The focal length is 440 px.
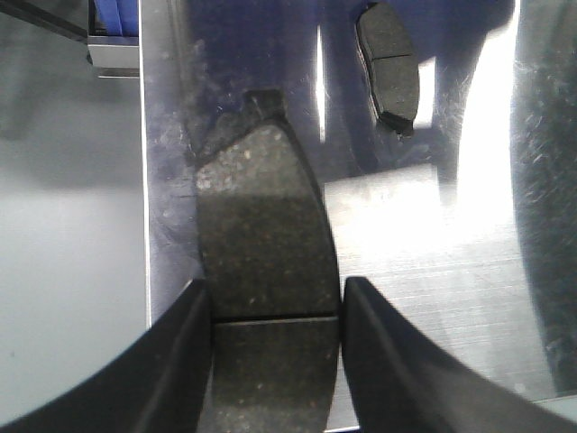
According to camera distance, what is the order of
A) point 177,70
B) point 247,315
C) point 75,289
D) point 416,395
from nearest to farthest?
point 416,395
point 247,315
point 177,70
point 75,289

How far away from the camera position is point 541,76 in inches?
13.46

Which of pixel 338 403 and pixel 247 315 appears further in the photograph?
pixel 338 403

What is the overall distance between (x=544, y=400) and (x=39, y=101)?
1.290 m

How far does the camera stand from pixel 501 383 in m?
0.276

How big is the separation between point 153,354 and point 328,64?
291mm

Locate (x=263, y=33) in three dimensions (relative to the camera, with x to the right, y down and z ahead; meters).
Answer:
(-0.010, -0.123, 0.340)

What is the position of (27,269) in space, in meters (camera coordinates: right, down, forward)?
(-0.587, 0.174, 1.051)

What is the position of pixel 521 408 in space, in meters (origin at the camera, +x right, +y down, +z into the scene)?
(0.035, 0.031, 0.064)

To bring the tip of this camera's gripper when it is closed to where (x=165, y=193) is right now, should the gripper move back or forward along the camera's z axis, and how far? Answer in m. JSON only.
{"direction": "forward", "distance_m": 0.177}

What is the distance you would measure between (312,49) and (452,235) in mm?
170

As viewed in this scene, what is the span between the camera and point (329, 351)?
0.390 feet

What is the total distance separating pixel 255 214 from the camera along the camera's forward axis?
0.114m

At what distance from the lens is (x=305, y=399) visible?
0.399 feet

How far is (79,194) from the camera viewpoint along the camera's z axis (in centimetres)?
112.2

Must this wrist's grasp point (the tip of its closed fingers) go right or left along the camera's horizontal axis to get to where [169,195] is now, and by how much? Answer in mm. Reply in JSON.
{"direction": "left", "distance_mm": 73}

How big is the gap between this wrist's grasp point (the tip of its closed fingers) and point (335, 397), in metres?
0.165

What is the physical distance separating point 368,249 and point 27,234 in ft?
3.372

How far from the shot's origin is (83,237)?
3.562ft

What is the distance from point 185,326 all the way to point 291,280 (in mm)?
34

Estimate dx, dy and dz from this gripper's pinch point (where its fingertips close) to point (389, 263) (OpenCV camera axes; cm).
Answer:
(7.4, 1.5, 17.2)

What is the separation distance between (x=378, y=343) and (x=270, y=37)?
29.4 cm

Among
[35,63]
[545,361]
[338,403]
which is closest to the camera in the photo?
[338,403]

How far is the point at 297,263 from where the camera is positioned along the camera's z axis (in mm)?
115

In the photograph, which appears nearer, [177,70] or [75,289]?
[177,70]

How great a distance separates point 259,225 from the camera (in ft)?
0.376

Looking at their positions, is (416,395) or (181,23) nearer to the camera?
(416,395)
